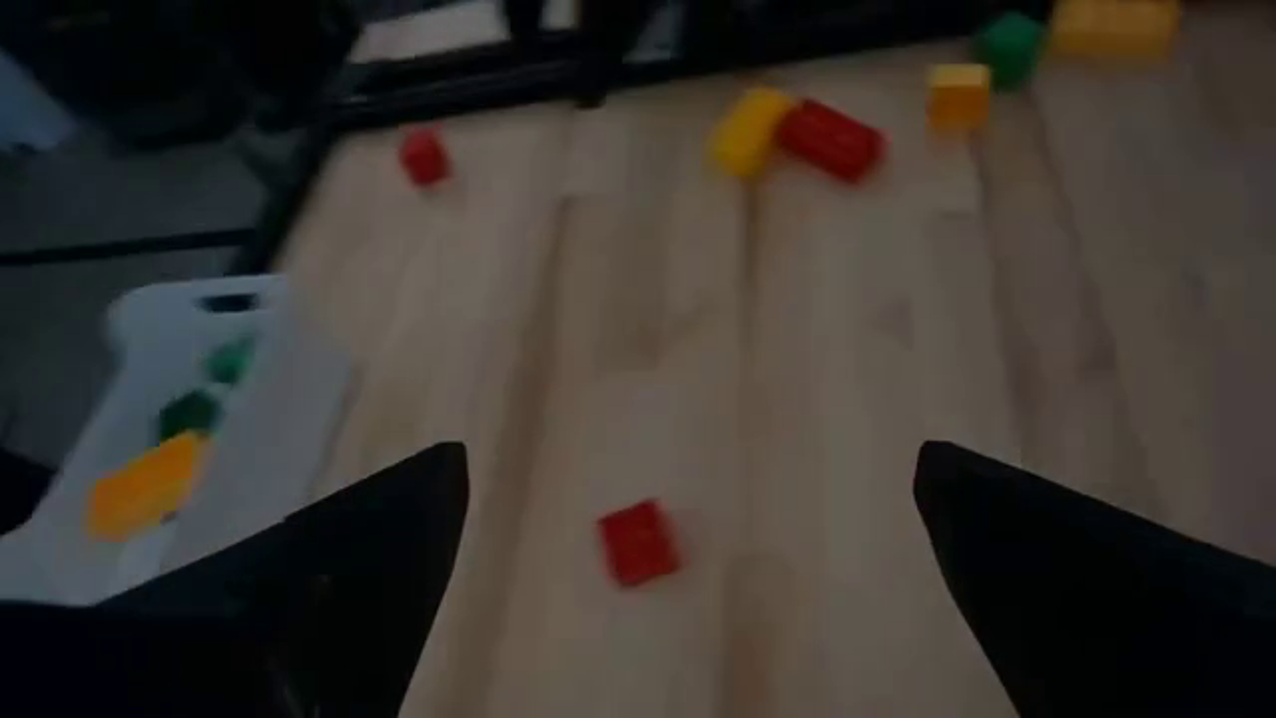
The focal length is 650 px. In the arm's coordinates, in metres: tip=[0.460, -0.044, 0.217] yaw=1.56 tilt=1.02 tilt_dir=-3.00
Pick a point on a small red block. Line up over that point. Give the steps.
Small red block: at (635, 527)
Going straight down, the gripper lands at: (785, 701)
Gap right in the image: about -0.061 m
Gap up in the image: about 0.074 m
Image right, in the arm's axes = (cos(yaw), sin(yaw)) = (cos(1.56), sin(1.56)) = (0.011, 1.000)
Image up, in the arm's axes = (-sin(yaw), cos(yaw)) = (-1.000, 0.011)
Move = gap right * image right + gap up * image up = -0.061 * (0.011, 1.000) + 0.074 * (-1.000, 0.011) = (-0.075, -0.060) m
Target = tip + move = (0.460, -0.044) + (-0.075, -0.060) = (0.385, -0.104) m
Length of the move = sqrt((-0.075)^2 + (-0.060)^2) = 0.096 m
Lined up before moving (within 0.02 m)? 0.096 >= 0.02, so no
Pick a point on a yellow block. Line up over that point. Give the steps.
Yellow block: at (746, 128)
Going straight down, the gripper lands at: (785, 701)
Gap right in the image: about 0.021 m (measured in the arm's xy plane; from this camera angle, the point appears left of the landing spot)
Gap up in the image: about 0.341 m
Image right, in the arm's axes = (cos(yaw), sin(yaw)) = (cos(1.56), sin(1.56)) = (0.011, 1.000)
Image up, in the arm's axes = (-sin(yaw), cos(yaw)) = (-1.000, 0.011)
Move = gap right * image right + gap up * image up = 0.021 * (0.011, 1.000) + 0.341 * (-1.000, 0.011) = (-0.341, 0.025) m
Target = tip + move = (0.460, -0.044) + (-0.341, 0.025) = (0.119, -0.019) m
Length of the move = sqrt((-0.341)^2 + 0.025^2) = 0.342 m
Lined up before moving (within 0.02 m)? 0.342 >= 0.02, so no
